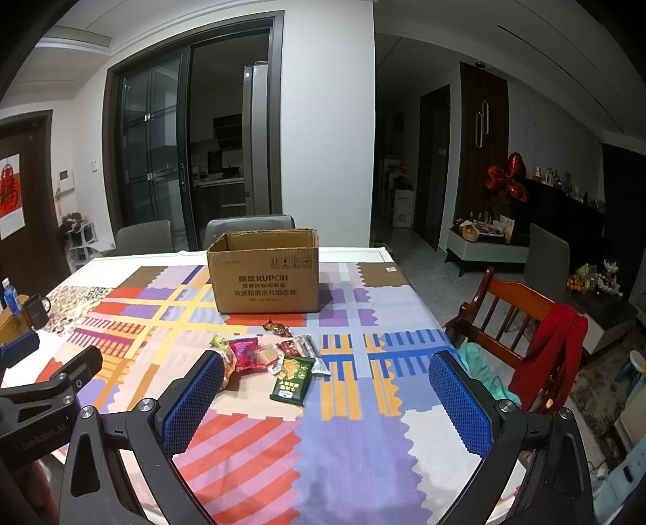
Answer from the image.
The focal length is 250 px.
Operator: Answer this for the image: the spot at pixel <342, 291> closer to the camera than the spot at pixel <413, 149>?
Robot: yes
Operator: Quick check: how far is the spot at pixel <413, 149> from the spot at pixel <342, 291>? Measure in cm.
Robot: That's roughly 352.6 cm.
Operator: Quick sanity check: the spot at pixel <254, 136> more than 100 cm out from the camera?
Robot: yes
